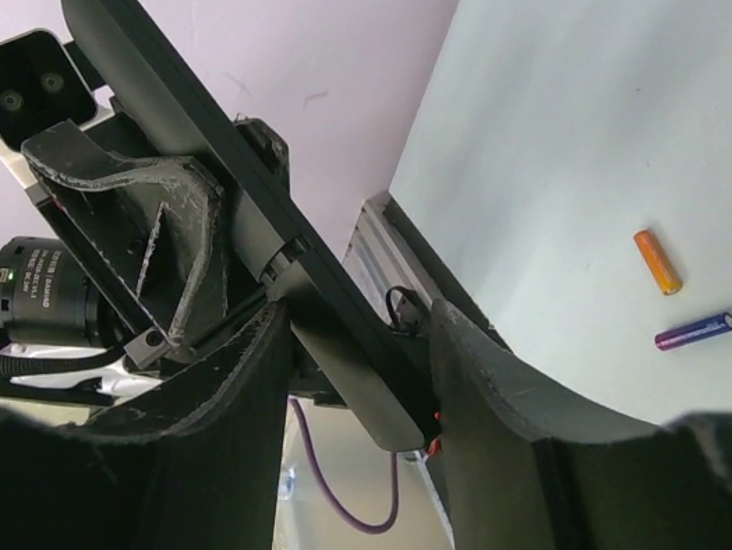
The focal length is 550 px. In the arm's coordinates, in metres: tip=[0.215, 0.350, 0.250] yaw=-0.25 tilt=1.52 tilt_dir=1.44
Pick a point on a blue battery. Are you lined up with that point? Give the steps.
Blue battery: pixel (721, 323)
Going straight down, the gripper lands at: (362, 310)
Error right in the image ≈ -0.036 m (measured in the arm's xy plane; from this camera angle, the point appears right of the landing spot)
Error up in the image ≈ 0.050 m (measured in the arm's xy plane; from this camera angle, the point appears below the landing spot)
Image right, in the arm's axes = (cos(yaw), sin(yaw)) = (cos(-0.25), sin(-0.25)) = (0.969, -0.247)
Image up, in the arm's axes = (-sin(yaw), cos(yaw)) = (0.247, 0.969)
Move = error right × image right + error up × image up = -0.036 × (0.969, -0.247) + 0.050 × (0.247, 0.969) = (-0.023, 0.057) m
Goal = tip + move = (0.215, 0.350) + (-0.023, 0.057) = (0.192, 0.407) m
Length of the move = √((-0.023)² + 0.057²) = 0.061 m
Lined up (within 0.02 m)? 0.061 ≥ 0.02, so no
